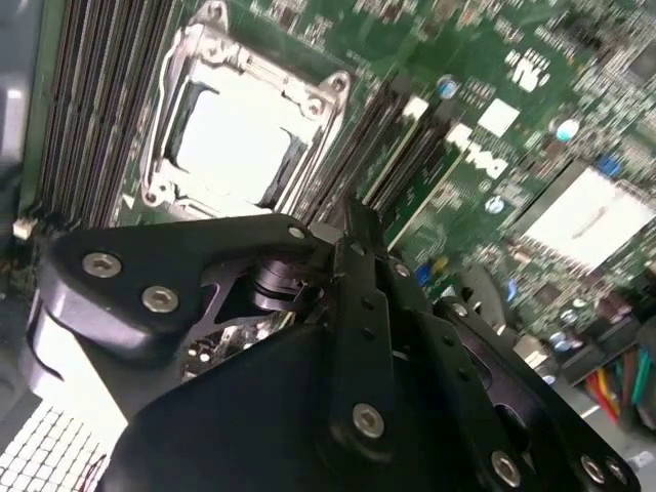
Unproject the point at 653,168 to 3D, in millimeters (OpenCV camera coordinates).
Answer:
(148, -34, 182)

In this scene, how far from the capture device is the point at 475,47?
6.31 inches

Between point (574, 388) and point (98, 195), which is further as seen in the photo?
point (574, 388)

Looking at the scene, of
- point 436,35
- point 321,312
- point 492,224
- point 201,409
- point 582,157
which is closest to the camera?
point 201,409

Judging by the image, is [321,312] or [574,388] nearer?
[321,312]

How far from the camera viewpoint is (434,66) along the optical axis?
0.541 ft

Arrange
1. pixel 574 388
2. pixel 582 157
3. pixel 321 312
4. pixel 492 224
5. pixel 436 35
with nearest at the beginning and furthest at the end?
pixel 321 312 → pixel 436 35 → pixel 582 157 → pixel 492 224 → pixel 574 388

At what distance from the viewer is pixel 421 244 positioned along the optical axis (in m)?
0.211

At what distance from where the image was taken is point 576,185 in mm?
178

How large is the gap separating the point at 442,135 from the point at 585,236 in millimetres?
87

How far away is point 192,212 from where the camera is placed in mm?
204

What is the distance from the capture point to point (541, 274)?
0.215 meters

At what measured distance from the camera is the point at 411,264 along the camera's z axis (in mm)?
218

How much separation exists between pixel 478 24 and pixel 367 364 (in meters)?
0.143

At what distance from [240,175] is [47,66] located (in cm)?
9.3

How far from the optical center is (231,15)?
6.26 inches

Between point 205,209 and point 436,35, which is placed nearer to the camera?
point 436,35

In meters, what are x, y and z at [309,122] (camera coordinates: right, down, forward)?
(-0.008, -0.052, 0.175)

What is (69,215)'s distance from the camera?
0.211 meters

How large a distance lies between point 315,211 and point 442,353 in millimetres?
122

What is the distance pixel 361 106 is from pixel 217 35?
0.211 ft

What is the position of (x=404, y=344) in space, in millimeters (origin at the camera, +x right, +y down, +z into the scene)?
(20, 27, 105)

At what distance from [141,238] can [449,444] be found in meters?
0.072
